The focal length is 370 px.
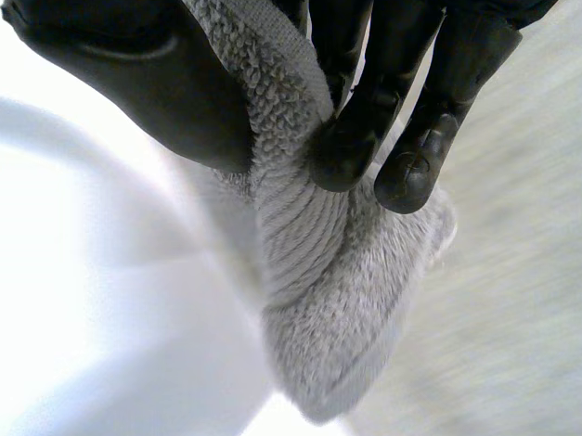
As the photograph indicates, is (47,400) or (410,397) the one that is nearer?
(47,400)

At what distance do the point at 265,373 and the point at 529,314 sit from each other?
370mm

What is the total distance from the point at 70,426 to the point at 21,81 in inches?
20.32

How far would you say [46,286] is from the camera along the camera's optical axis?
37.1cm

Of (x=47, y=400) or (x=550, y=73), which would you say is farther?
(x=550, y=73)

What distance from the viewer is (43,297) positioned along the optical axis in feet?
1.185

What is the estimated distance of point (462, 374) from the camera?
20.18 inches

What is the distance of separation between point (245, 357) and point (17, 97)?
1.651 feet

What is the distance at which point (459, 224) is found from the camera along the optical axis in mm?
522

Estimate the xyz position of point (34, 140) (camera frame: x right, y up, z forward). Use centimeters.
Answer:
(-35.3, 10.7, 49.5)

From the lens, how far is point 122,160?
619mm

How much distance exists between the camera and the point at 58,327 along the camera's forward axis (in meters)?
0.354

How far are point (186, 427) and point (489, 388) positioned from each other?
15.69 inches

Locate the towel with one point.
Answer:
[319, 302]

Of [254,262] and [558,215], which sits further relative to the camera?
[254,262]

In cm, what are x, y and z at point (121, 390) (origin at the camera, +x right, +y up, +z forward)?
(-17.0, -17.2, 36.2)

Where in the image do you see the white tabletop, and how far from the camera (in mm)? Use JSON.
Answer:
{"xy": [88, 320], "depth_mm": 383}

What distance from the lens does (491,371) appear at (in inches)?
19.62

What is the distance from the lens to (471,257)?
0.514 m
